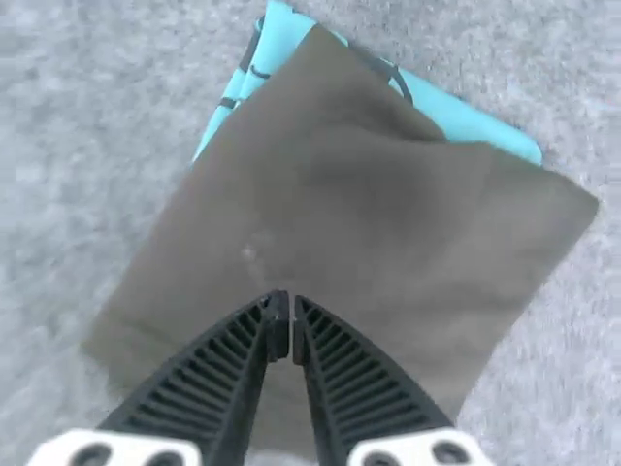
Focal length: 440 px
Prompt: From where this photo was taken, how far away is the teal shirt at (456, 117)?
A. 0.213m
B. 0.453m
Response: A

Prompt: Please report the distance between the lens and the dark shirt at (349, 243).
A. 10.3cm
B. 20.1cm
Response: B

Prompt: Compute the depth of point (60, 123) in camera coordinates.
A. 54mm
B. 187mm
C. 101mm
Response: B

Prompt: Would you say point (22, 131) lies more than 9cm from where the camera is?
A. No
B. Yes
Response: B

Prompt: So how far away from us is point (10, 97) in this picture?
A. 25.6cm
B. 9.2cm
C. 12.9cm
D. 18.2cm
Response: D

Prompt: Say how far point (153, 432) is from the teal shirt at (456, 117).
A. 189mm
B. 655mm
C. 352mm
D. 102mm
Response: A

